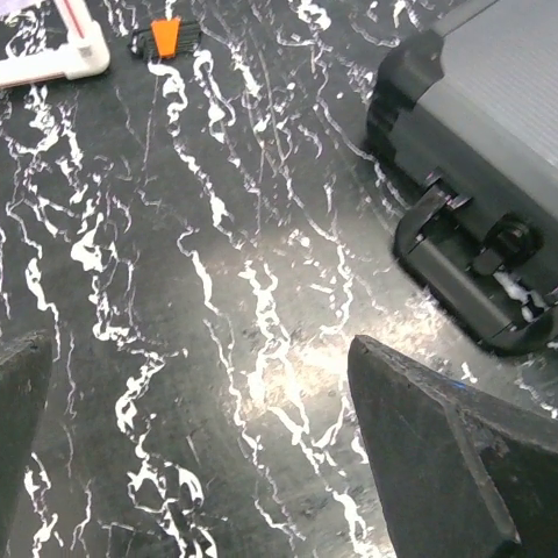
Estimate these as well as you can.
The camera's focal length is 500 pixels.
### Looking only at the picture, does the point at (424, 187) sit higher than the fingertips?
yes

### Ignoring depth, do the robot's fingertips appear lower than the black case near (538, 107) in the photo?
yes

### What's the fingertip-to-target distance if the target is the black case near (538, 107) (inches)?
13.1 in

